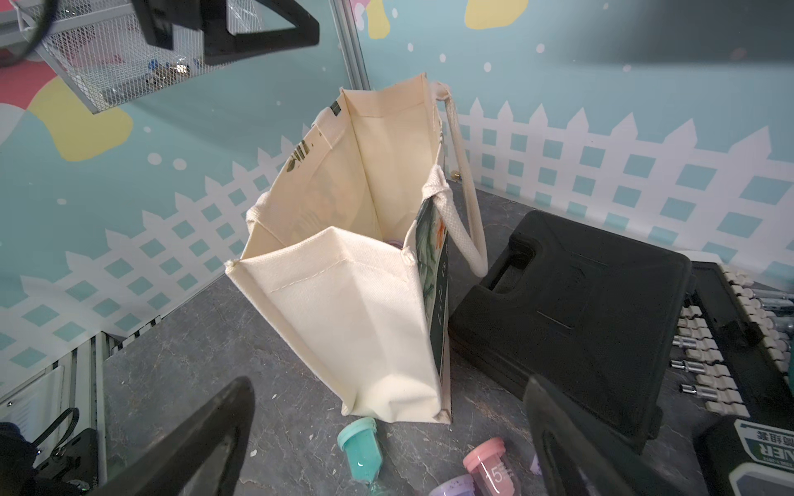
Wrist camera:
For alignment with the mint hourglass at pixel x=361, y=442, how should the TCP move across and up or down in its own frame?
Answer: To center the mint hourglass at pixel x=361, y=442 on the tool axis, the gripper moves 0.032 m to the left and 0.219 m down.
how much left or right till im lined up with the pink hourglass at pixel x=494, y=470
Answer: About 0.092 m to the right.
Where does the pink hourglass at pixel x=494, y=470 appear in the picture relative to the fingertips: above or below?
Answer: The pink hourglass at pixel x=494, y=470 appears below the fingertips in the picture.
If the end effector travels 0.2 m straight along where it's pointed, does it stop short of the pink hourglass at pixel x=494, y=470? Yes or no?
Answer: No
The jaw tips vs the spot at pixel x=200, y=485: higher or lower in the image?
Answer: The jaw tips are higher in the image.
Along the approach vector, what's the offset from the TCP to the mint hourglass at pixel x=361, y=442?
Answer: Still 0.110 m.
